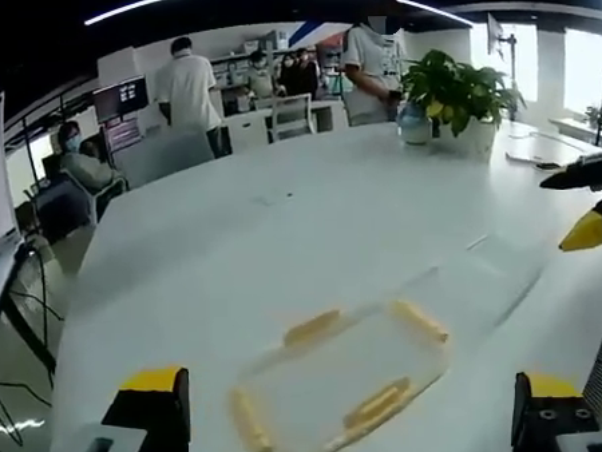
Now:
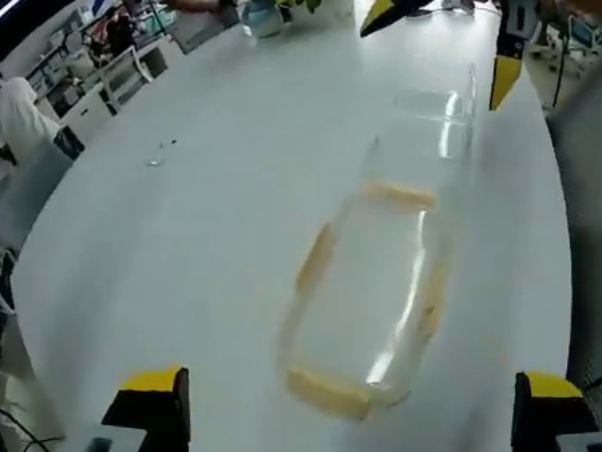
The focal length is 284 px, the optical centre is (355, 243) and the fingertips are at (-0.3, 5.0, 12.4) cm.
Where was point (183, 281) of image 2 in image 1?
[223, 291]
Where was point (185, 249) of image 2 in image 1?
[241, 272]
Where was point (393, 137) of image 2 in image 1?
[451, 274]
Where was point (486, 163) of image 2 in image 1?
[520, 328]
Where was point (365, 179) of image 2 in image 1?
[396, 296]
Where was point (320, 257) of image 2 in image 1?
[321, 331]
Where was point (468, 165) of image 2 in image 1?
[501, 324]
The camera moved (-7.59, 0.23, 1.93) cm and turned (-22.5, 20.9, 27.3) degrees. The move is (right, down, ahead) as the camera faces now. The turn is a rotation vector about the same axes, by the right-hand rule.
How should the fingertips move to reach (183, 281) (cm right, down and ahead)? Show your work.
Match in image 1: (223, 291)
Lens distortion: too large to triangulate
Depth: about 25.1 cm
Right of the camera: about -17.6 cm
Down from the camera: about 3.9 cm
Offset = (right, down, depth) - fingertips = (-17.6, 3.9, 25.1) - (-0.3, 5.0, 12.4) = (-17.3, -1.1, 12.7) cm
Between the fingers? no
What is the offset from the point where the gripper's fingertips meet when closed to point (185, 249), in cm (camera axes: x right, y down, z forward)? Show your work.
Match in image 1: (241, 272)
Lens distortion: too large to triangulate
Depth: about 27.3 cm
Right of the camera: about -18.8 cm
Down from the camera: about 0.7 cm
Offset = (right, down, depth) - fingertips = (-18.8, 0.7, 27.3) - (-0.3, 5.0, 12.4) = (-18.5, -4.3, 14.9) cm
Between the fingers? no
